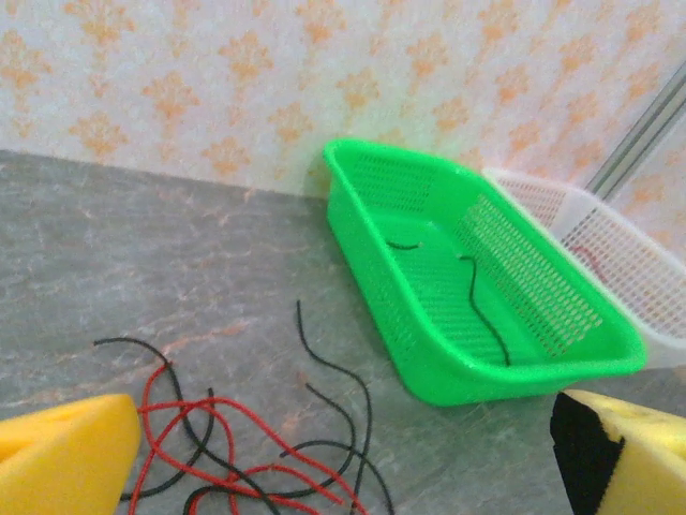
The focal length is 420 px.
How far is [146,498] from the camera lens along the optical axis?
0.253 metres

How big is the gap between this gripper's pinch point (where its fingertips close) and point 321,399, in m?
0.270

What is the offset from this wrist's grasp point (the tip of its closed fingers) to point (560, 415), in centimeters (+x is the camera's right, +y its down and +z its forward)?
(4.7, -0.1, -0.4)

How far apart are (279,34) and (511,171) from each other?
419mm

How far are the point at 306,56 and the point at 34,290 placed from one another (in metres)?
0.363

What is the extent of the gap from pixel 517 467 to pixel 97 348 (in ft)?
1.180

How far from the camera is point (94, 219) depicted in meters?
0.421

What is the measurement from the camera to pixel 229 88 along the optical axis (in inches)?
19.04

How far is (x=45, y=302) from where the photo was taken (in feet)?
1.089

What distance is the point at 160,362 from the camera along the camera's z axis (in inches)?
12.85

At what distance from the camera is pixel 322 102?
1.721ft

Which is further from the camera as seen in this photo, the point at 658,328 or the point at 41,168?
the point at 658,328

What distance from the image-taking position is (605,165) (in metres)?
0.719

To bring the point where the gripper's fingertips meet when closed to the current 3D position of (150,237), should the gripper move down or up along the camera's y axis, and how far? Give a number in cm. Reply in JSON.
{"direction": "up", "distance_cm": 5.6}

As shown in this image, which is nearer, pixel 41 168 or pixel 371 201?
pixel 41 168

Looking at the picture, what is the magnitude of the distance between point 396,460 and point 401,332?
0.104 metres

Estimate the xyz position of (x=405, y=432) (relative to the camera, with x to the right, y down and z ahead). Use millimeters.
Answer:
(57, 146, 352)

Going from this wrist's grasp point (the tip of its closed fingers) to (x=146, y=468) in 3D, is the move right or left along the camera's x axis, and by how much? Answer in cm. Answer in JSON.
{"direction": "left", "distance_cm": 12.1}

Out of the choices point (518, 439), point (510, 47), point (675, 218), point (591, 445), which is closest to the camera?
point (591, 445)

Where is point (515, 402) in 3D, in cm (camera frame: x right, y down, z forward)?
(17.8, 14.5, 42.2)

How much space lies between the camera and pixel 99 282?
364 mm

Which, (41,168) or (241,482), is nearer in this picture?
(241,482)

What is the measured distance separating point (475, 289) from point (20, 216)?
0.508 m

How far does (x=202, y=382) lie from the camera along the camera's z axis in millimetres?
324

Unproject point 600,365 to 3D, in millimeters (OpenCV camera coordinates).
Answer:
(219, 89, 348)

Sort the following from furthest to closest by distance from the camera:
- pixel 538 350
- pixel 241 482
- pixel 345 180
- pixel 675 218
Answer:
pixel 675 218
pixel 538 350
pixel 345 180
pixel 241 482

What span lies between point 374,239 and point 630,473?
1.046 ft
